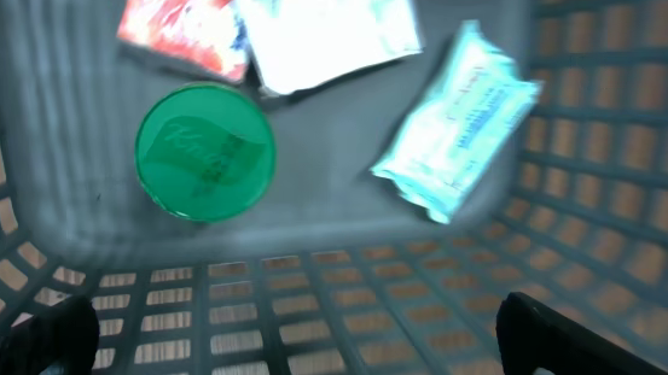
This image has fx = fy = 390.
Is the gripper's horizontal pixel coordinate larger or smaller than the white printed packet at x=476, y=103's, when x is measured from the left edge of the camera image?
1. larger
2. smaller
2. smaller
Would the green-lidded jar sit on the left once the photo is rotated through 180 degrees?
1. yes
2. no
2. no
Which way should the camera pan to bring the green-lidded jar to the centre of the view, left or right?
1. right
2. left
2. left
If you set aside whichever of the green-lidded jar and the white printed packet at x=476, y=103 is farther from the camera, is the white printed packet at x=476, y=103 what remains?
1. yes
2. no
2. no
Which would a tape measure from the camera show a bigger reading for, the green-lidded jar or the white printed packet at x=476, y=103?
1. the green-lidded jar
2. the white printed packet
2. the white printed packet
